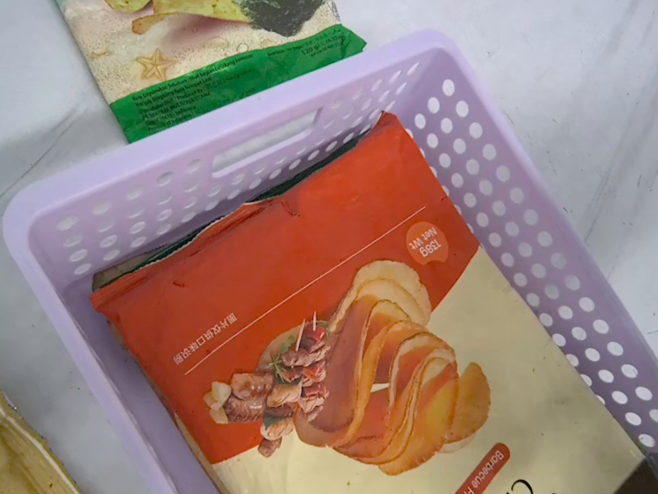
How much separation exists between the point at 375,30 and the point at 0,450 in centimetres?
35.4

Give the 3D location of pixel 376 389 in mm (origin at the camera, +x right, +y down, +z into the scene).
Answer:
(22, 64, 221)

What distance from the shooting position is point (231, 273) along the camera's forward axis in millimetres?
227

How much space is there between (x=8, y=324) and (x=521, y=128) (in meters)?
0.393

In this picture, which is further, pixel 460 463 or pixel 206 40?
pixel 206 40

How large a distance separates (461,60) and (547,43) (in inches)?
9.29

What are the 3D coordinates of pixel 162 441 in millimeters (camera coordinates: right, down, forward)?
(-83, 90, 223)

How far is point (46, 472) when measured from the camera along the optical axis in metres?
0.194

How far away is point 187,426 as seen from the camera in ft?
0.661

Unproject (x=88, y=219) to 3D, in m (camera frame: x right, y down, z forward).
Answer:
(-0.101, -0.010, 0.199)

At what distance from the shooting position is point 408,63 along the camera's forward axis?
285mm

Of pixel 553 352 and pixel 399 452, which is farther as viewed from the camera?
pixel 553 352

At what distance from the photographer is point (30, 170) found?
0.843 ft

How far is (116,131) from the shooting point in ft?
0.935

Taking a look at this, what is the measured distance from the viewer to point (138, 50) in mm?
296

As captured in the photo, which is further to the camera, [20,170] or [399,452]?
[20,170]

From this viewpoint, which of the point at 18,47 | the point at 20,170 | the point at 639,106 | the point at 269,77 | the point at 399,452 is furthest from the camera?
the point at 639,106

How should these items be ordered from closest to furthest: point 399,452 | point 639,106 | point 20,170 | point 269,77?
point 399,452 → point 20,170 → point 269,77 → point 639,106

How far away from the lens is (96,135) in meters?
0.279

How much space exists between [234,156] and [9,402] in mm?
148

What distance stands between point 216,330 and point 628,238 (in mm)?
379

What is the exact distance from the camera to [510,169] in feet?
0.939

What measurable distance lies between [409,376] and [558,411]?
0.308 feet
